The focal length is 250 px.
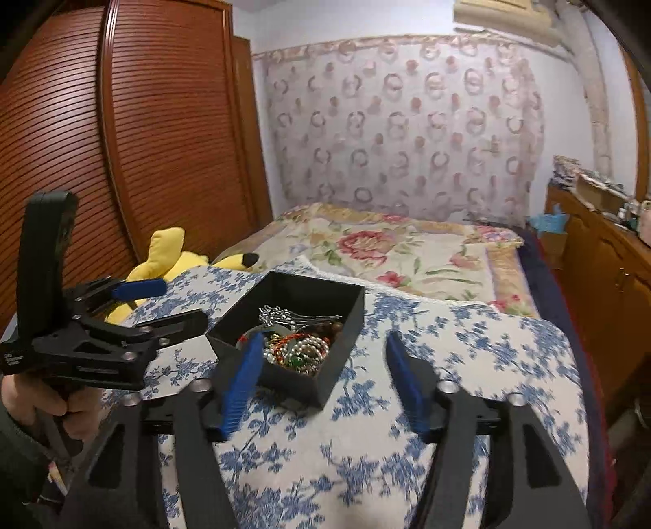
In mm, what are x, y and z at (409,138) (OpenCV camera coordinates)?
(651, -1035, 1627)

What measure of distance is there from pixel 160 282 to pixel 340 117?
6.537 feet

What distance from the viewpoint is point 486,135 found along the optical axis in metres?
1.354

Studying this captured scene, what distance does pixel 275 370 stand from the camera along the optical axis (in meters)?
0.199

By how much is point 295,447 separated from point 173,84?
4.001 ft

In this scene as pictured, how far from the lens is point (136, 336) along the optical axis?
10.5 centimetres

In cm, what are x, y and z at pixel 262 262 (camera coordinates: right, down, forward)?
(-24.3, -4.6, 96.5)

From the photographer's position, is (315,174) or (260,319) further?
(315,174)

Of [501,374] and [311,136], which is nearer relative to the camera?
[501,374]

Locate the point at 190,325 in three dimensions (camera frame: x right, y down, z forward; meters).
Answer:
(-0.086, 0.033, 0.144)

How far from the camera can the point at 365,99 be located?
1.577 metres

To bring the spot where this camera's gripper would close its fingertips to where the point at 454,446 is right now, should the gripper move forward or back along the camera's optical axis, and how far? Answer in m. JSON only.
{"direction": "back", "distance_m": 0.082}

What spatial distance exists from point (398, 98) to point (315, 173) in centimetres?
96.7

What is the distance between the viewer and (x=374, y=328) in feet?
0.967

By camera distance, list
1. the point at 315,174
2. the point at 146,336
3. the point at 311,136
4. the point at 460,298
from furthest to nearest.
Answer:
the point at 315,174 > the point at 311,136 > the point at 460,298 > the point at 146,336

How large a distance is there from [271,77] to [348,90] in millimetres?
734

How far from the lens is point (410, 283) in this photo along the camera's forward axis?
82.4 cm

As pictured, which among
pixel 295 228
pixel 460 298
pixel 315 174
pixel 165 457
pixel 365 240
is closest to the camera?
pixel 165 457

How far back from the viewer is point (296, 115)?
1.830m

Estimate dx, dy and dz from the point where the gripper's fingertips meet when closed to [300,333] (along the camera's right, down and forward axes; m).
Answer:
(-0.028, 0.030, 0.151)

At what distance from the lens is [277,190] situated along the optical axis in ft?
7.495

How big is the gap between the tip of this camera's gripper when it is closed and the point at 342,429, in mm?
119

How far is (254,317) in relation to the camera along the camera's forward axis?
0.300m

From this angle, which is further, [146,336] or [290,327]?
[290,327]

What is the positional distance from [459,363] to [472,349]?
2.9cm

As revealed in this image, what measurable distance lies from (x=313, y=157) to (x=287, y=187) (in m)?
0.407

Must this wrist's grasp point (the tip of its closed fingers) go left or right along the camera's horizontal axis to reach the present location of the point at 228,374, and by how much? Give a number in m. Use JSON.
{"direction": "left", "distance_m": 0.034}
